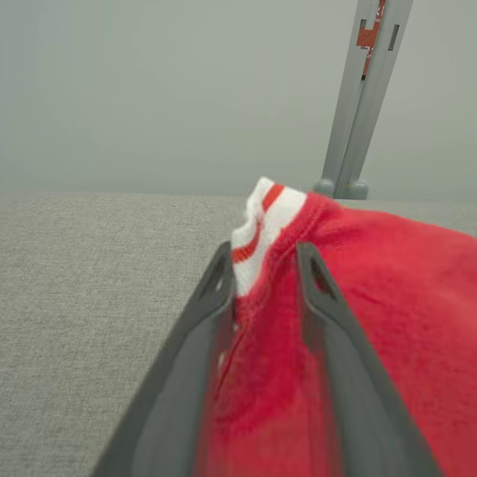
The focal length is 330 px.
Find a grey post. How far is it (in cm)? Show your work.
Pixel: (359, 103)
Edges: (339, 91), (382, 101)
Span in the image = √((382 - 339)² + (101 - 91)²) = 44 px
Actual span ≈ 7.5 cm
Depth = focal length · actual span / span in the image = 330 · 7.5 / 44 = 56.2 cm
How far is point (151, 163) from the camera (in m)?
0.589
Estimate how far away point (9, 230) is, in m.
0.247
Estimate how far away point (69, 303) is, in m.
0.195
